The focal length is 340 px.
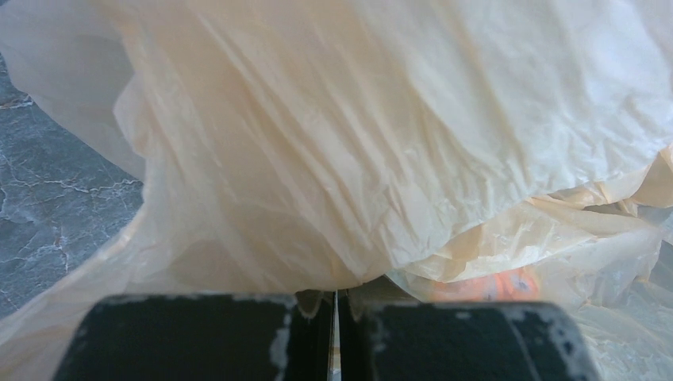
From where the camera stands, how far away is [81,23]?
14.3 cm

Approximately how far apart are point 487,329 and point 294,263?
7.4 centimetres

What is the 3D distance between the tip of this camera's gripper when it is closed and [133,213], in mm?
92

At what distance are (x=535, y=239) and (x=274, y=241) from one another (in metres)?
0.110

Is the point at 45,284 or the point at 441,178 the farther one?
the point at 45,284

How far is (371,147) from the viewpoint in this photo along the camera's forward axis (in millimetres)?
97

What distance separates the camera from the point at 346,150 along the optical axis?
0.096m

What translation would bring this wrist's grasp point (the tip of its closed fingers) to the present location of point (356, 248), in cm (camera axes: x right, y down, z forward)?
(0.6, -0.2, -5.0)

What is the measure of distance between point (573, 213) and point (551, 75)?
7.8 centimetres

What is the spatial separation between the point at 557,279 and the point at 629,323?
5.2 centimetres

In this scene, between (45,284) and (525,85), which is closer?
(525,85)

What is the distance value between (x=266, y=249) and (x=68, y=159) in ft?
0.365

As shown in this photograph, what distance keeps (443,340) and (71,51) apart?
18.1 cm

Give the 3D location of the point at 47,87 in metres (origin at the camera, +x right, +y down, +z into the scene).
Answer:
(-0.124, -0.044, 0.143)

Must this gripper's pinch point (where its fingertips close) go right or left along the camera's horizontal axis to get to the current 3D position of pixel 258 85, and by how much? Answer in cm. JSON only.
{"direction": "left", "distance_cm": 2.1}

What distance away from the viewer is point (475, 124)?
0.324ft

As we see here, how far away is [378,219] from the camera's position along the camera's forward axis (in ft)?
0.326

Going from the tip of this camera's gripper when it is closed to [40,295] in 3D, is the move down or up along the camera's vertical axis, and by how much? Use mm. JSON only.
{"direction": "down", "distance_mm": 25}

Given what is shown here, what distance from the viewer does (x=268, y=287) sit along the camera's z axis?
103mm

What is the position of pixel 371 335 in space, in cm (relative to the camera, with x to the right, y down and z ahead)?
(0.3, 1.4, 3.3)

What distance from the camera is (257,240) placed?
3.92 inches

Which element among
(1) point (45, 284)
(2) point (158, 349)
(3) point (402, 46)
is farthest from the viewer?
(1) point (45, 284)

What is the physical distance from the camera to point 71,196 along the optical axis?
0.147 meters

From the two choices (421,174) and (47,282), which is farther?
(47,282)

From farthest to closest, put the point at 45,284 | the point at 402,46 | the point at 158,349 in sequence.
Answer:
the point at 45,284, the point at 402,46, the point at 158,349

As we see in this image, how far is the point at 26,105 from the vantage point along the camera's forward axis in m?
0.143

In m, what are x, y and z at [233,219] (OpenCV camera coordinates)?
(-0.031, 0.008, 0.099)
